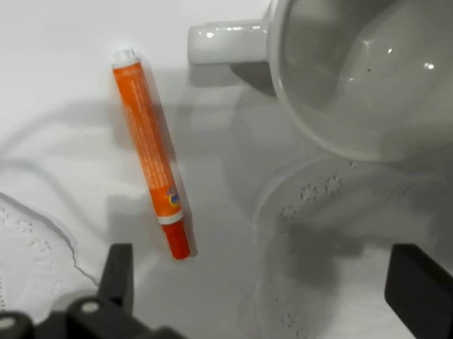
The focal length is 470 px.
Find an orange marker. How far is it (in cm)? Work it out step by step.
Pixel: (150, 154)
Edges: (122, 50), (181, 258)
Span in pixels = √((181 − 122)² + (258 − 50)²) = 216 px
True span ≈ 13.4 cm
Depth = focal length × true span ÷ span in pixels = 470 × 13.4 ÷ 216 = 29.2 cm
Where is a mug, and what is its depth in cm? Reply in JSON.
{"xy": [399, 65], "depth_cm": 24.9}
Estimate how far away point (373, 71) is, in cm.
25.5
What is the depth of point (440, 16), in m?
0.218
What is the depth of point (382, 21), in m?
0.248
